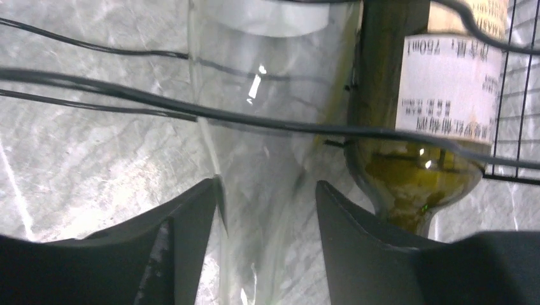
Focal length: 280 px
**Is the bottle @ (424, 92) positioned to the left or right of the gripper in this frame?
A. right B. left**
A.

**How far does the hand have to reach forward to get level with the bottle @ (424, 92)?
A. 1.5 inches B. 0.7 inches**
B.

